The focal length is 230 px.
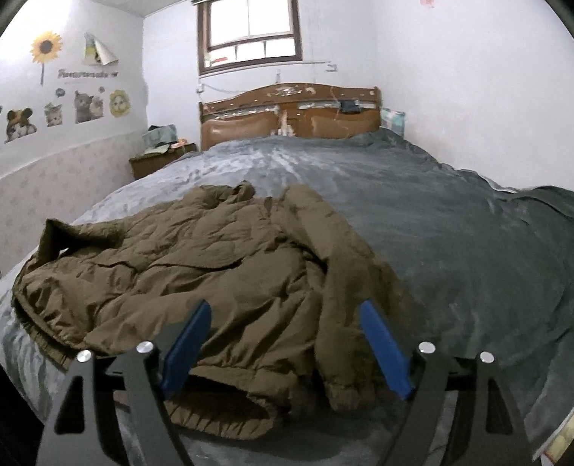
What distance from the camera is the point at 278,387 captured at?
4.60 inches

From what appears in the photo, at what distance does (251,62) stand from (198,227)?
7.313ft

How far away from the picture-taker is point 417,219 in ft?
1.64

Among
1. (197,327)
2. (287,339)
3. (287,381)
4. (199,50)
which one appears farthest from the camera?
(199,50)

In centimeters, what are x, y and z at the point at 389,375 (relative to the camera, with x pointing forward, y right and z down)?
(6.9, 3.8, 5.3)

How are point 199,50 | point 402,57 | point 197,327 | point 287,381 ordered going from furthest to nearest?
1. point 199,50
2. point 402,57
3. point 287,381
4. point 197,327

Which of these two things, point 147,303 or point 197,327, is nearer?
point 197,327

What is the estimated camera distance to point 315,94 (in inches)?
76.29

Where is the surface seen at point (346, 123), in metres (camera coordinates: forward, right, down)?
(1.904, 0.537, -0.992)

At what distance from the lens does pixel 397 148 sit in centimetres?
142.0

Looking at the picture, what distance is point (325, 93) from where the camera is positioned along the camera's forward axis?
6.325 ft

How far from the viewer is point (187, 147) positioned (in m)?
2.13

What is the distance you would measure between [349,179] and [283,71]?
175.6cm

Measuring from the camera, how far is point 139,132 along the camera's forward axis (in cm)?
199.1

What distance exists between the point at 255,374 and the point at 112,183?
2.25 m

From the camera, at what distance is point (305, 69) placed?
1.86 metres

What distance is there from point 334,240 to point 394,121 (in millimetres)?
1884

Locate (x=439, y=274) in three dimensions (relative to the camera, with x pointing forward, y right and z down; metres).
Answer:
(0.320, 0.249, 0.067)

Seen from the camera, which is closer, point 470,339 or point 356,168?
point 470,339

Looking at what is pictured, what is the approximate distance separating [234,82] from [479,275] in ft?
8.05

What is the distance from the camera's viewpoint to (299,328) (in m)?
0.16

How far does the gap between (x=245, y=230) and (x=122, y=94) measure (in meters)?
2.40

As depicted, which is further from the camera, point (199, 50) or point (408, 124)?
point (199, 50)
